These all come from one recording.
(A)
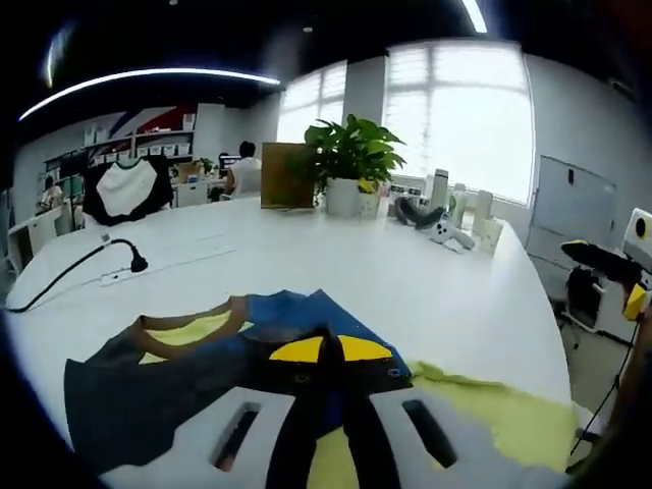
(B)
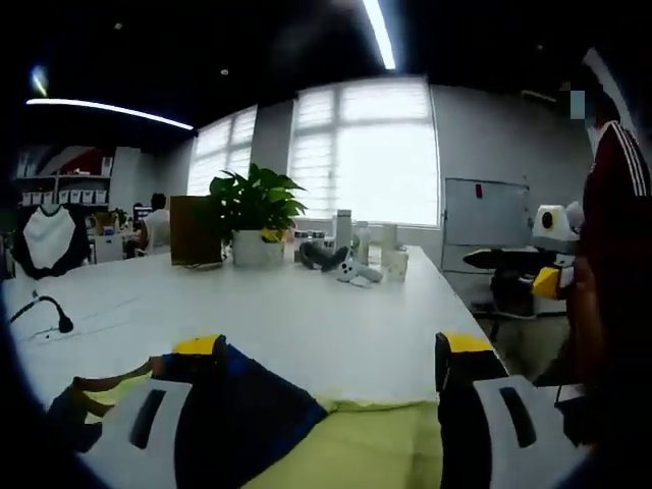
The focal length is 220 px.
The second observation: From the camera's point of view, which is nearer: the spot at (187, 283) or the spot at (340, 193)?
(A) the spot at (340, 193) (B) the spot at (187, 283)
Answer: (B)
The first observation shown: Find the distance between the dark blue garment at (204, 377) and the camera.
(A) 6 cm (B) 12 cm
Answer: (B)
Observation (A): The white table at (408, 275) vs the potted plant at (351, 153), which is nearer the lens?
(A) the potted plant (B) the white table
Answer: (B)
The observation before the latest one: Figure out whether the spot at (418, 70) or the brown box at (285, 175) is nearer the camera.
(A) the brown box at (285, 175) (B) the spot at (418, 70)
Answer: (A)
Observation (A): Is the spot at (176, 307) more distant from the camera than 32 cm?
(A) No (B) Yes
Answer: (A)
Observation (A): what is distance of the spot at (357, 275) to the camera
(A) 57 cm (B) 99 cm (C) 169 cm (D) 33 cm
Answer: (D)
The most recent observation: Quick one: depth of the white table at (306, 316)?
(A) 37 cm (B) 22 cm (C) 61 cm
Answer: (A)
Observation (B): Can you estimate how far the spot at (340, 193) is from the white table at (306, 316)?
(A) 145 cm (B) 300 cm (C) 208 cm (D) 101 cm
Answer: (C)
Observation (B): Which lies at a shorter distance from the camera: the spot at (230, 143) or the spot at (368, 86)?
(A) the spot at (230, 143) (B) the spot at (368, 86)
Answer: (B)
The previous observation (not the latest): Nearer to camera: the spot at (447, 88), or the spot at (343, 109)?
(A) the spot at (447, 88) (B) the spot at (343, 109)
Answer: (A)
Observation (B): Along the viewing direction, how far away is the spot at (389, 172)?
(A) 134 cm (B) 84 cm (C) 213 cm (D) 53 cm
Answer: (C)
